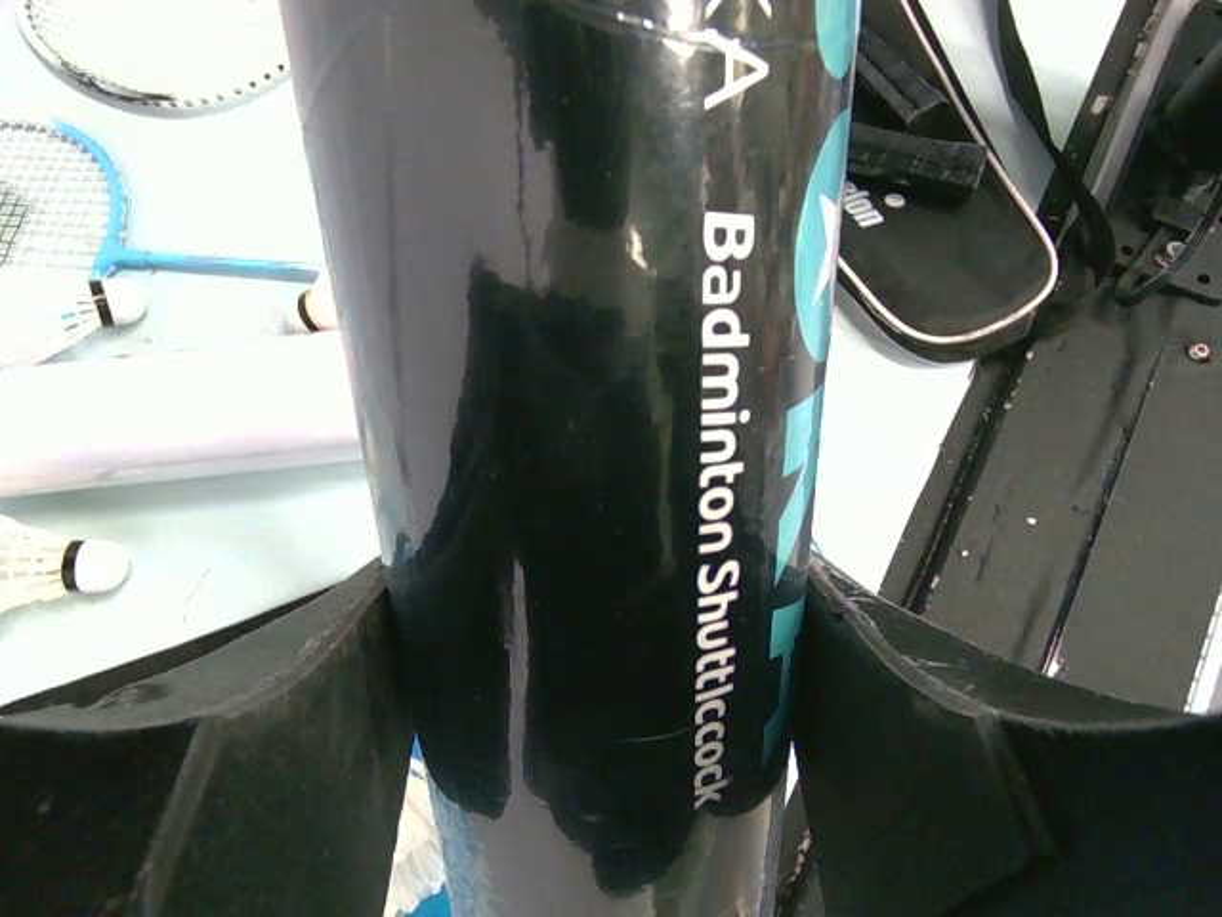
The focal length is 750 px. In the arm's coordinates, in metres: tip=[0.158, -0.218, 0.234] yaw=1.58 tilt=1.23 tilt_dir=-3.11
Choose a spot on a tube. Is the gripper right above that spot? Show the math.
Tube: at (579, 209)
Where the gripper would land: (608, 552)
Offset right in the image ~ 0.005 m (as if seen from straight overhead; perspective puts the point's pixel left of the landing spot)
Offset up in the image ~ 0.013 m
Image right, in the arm's axes = (cos(yaw), sin(yaw)) = (cos(1.58), sin(1.58)) = (-0.009, 1.000)
Image up, in the arm's axes = (-sin(yaw), cos(yaw)) = (-1.000, -0.009)
Move = offset right * image right + offset up * image up = 0.005 * (-0.009, 1.000) + 0.013 * (-1.000, -0.009) = (-0.013, 0.005) m
Goal = tip + move = (0.158, -0.218) + (-0.013, 0.005) = (0.145, -0.213) m
Distance to move = sqrt((-0.013)**2 + 0.005**2) = 0.014 m
Lined up (within 0.02 m)? 0.014 < 0.02, so yes
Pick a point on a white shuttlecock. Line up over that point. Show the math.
White shuttlecock: at (44, 568)
Where the gripper would land: (608, 552)
Offset right in the image ~ -0.296 m
Offset up in the image ~ 0.044 m (as if seen from straight overhead; perspective puts the point's pixel below the landing spot)
Image right, in the arm's axes = (cos(yaw), sin(yaw)) = (cos(1.58), sin(1.58)) = (-0.009, 1.000)
Image up, in the arm's axes = (-sin(yaw), cos(yaw)) = (-1.000, -0.009)
Move = offset right * image right + offset up * image up = -0.296 * (-0.009, 1.000) + 0.044 * (-1.000, -0.009) = (-0.041, -0.296) m
Goal = tip + move = (0.158, -0.218) + (-0.041, -0.296) = (0.117, -0.514) m
Distance to move = sqrt((-0.041)**2 + (-0.296)**2) = 0.299 m
Already lined up (within 0.02 m)? 0.299 >= 0.02, so no
